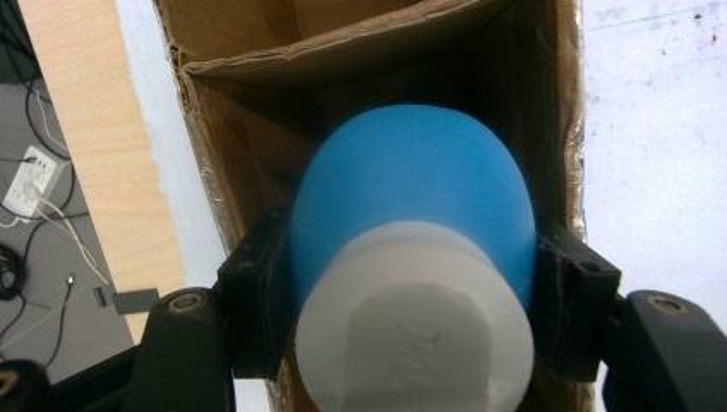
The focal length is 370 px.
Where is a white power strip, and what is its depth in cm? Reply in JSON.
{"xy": [38, 172], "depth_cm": 102.3}
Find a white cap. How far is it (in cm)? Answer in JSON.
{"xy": [415, 339], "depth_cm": 5.6}
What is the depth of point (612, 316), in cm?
7.1
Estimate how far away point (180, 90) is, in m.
0.099
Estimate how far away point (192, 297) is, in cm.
6.9
